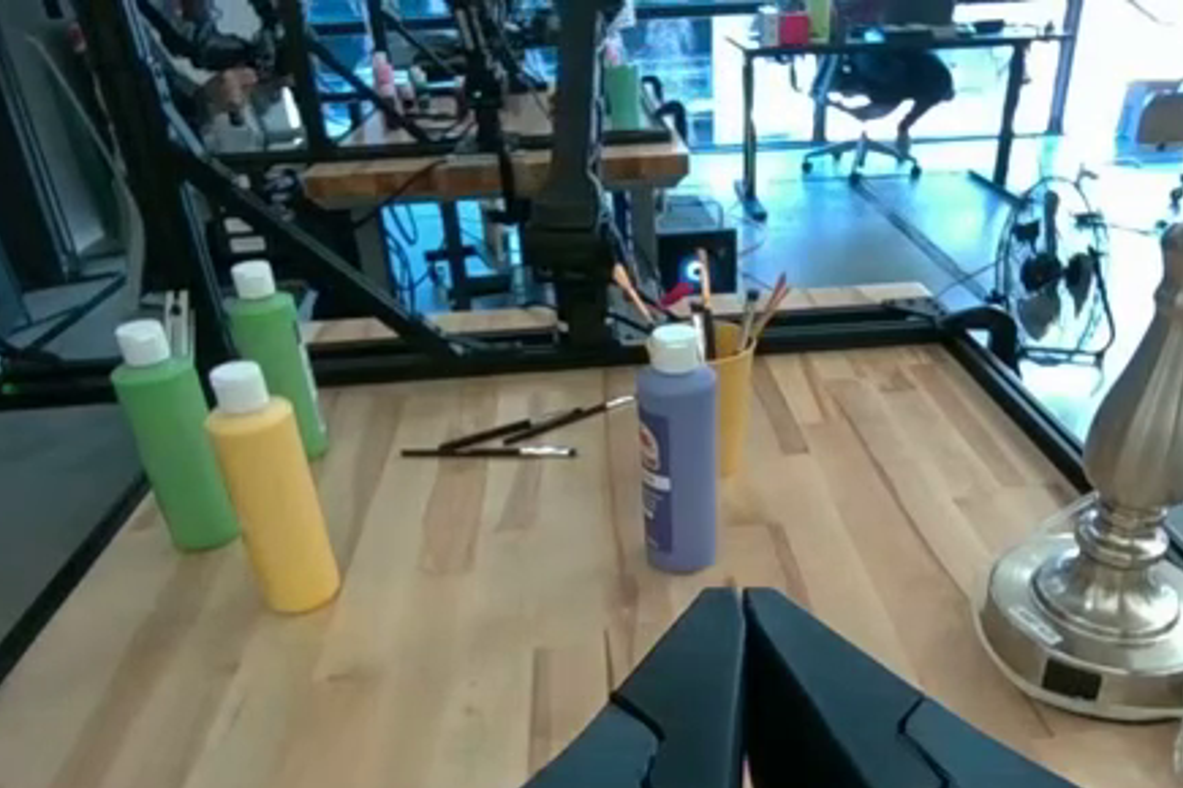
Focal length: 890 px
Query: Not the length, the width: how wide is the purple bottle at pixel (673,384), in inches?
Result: 1.8 inches
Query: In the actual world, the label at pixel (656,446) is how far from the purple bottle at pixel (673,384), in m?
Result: 0.044 metres
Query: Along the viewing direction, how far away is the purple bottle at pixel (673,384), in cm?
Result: 52.7 centimetres
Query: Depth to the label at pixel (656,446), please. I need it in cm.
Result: 55.0 centimetres
